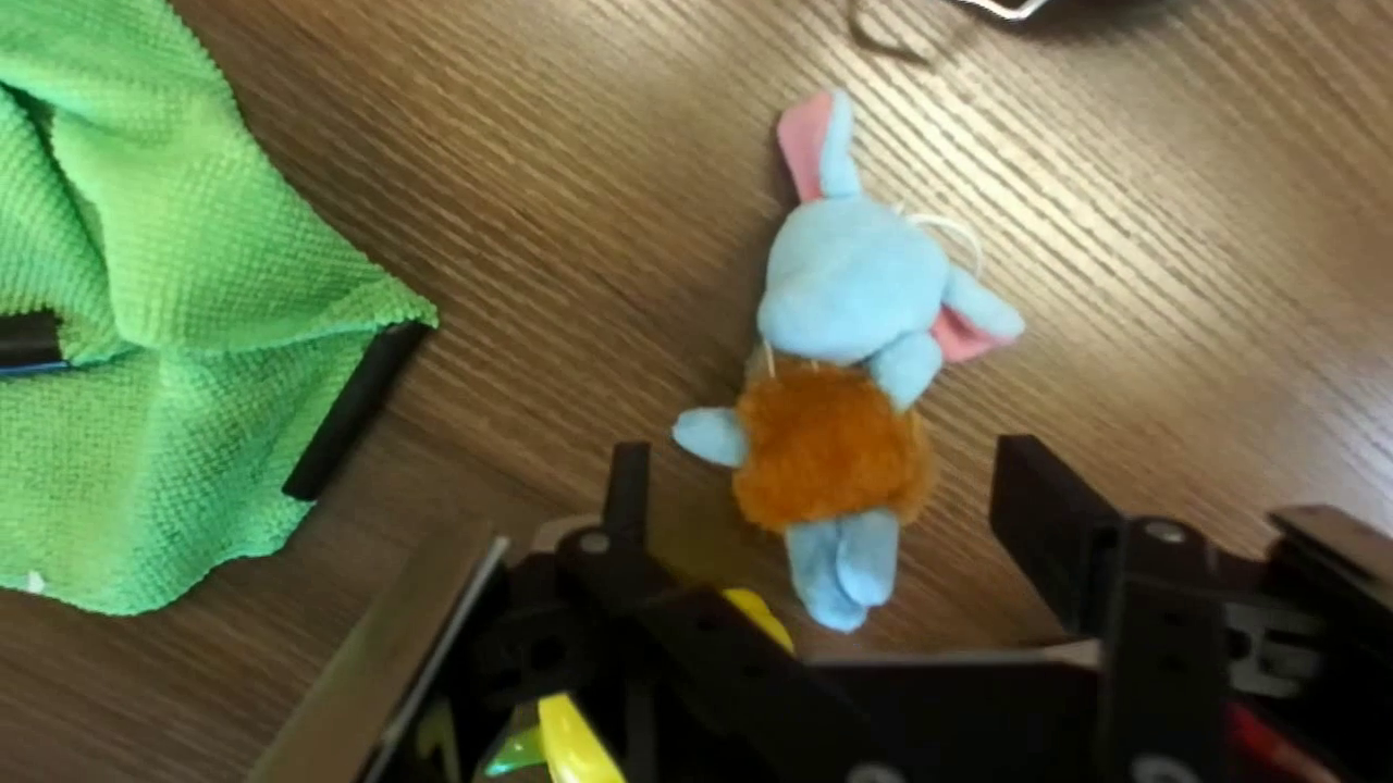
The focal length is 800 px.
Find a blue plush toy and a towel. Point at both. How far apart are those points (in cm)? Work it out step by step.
Blue plush toy: pixel (854, 283), depth ≈ 15.7 cm
Towel: pixel (185, 327), depth ≈ 14.8 cm
Offset across the image ≈ 12.6 cm
Depth offset = 15.7 - 14.8 = 0.9 cm
Distance = sqrt(offset across the image^2 + depth offset^2) = sqrt(12.6^2 + 0.9^2) = 12.6 cm
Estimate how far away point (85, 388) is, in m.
0.181
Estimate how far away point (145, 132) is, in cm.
15.4
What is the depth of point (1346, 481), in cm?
20.7
